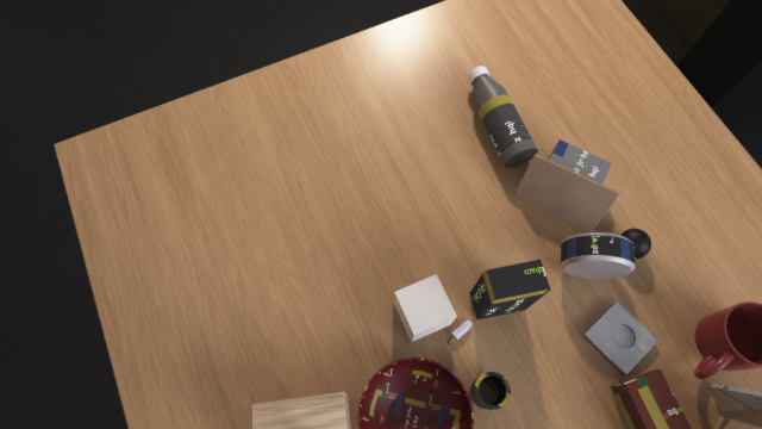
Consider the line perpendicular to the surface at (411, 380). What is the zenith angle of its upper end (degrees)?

37°

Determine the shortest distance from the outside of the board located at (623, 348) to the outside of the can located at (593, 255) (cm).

3cm

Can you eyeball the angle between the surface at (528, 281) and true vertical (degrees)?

90°

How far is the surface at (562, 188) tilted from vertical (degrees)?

29°

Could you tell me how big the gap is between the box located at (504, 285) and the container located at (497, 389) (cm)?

7cm

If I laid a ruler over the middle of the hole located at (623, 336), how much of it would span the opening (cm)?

3cm

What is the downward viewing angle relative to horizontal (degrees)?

68°

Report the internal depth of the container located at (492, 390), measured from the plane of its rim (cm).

4cm

